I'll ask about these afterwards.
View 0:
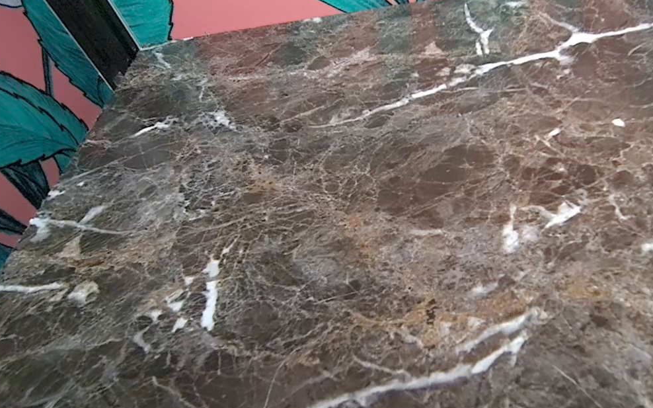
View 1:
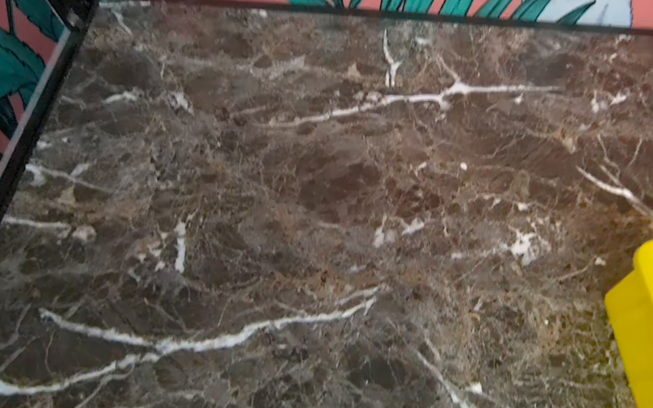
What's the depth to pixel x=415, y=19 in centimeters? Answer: 46.0 centimeters
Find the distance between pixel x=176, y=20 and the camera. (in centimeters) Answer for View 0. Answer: 43.5 centimeters
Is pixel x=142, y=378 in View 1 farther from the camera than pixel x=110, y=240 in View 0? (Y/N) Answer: Y
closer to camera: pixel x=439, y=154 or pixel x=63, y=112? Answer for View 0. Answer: pixel x=439, y=154
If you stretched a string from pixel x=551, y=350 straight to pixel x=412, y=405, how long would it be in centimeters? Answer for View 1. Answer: 10.7 centimeters
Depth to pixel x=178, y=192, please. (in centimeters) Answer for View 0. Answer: 29.0 centimeters
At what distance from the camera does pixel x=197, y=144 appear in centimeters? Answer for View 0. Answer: 31.7 centimeters
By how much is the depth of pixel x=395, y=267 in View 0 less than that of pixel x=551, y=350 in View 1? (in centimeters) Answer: 8.5 centimeters
